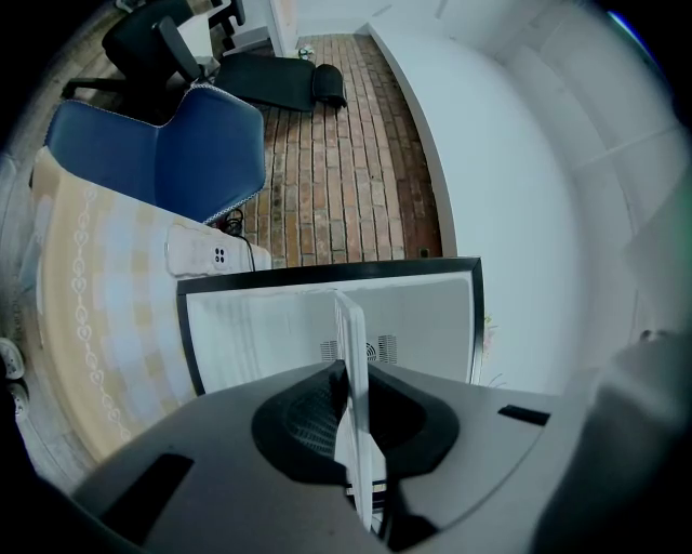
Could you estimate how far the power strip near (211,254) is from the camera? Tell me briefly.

29.7cm from the camera.

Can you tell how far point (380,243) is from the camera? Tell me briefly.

The depth is 64.9cm.

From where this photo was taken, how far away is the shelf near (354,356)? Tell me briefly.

The depth is 8.1cm.

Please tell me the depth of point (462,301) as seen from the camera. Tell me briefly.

About 22.0cm from the camera.

